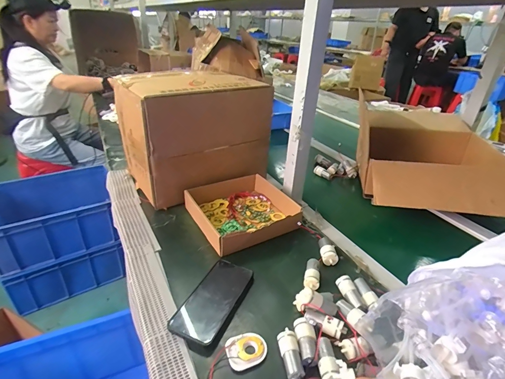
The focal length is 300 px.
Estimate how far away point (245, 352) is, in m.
0.427
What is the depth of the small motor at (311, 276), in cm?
55.6
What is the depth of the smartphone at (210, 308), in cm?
50.3
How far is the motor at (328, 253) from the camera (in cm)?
61.3
